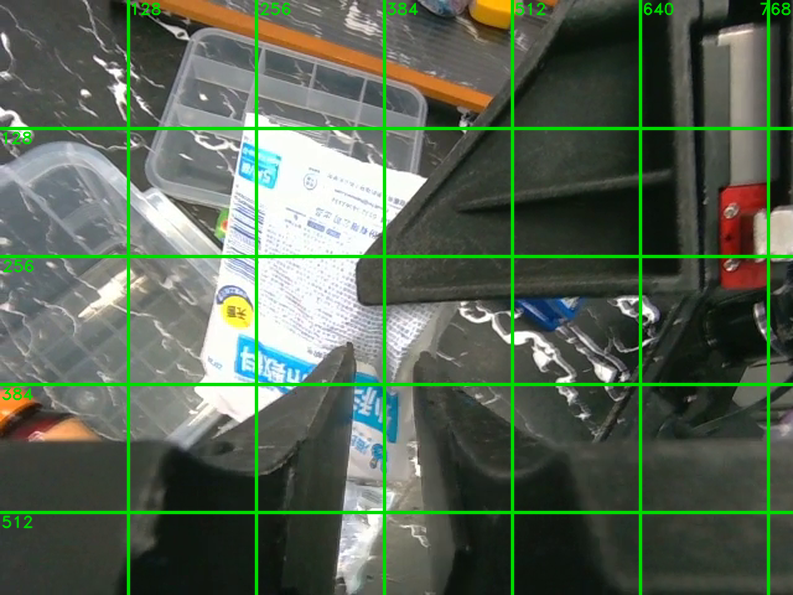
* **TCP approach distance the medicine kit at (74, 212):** 6.0 in
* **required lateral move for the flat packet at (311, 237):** left
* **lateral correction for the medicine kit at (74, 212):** left: 7.7 in
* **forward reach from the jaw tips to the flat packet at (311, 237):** 1.1 in
